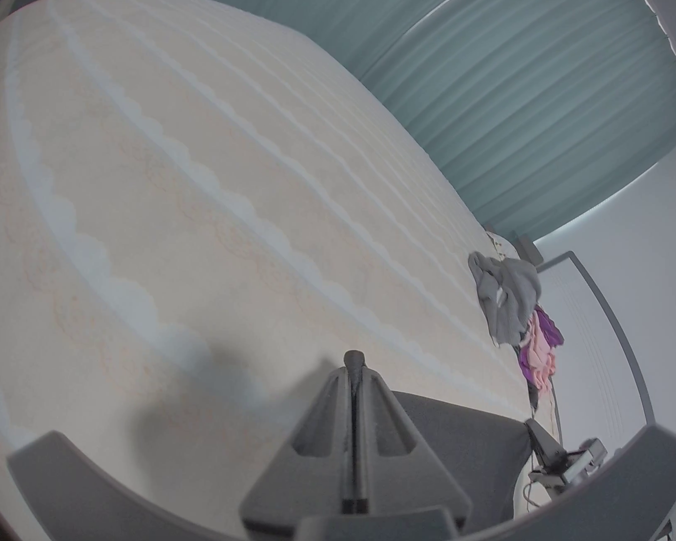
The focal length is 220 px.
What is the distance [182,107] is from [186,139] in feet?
0.136

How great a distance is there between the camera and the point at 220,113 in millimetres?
142

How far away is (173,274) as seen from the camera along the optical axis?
0.278 ft

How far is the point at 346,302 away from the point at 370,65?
1528 millimetres

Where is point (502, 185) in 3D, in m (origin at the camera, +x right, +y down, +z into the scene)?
(1.112, -0.578, 1.161)

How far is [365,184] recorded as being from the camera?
0.249 meters

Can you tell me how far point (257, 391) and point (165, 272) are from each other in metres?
0.066

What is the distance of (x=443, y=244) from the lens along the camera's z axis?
13.71 inches

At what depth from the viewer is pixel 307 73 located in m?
0.345

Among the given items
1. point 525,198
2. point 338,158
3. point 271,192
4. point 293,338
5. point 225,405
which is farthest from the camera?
point 525,198

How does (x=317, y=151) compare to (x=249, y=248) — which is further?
(x=317, y=151)

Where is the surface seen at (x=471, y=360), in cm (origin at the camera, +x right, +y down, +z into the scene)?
(16.7, 11.5, 23.2)

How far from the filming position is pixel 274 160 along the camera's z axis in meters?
0.161

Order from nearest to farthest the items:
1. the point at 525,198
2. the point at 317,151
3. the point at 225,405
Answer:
1. the point at 225,405
2. the point at 317,151
3. the point at 525,198

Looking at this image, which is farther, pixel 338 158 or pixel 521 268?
pixel 521 268

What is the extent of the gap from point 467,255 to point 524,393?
1.191 feet

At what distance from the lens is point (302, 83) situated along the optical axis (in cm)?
29.0

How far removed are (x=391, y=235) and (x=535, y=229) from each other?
1802 mm

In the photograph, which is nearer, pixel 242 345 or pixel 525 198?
pixel 242 345

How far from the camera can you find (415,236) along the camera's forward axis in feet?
0.914

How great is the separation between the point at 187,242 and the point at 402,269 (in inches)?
7.27

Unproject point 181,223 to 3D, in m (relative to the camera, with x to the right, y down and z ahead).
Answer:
(-0.080, -0.023, 0.095)

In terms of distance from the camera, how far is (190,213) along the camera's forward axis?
0.329ft
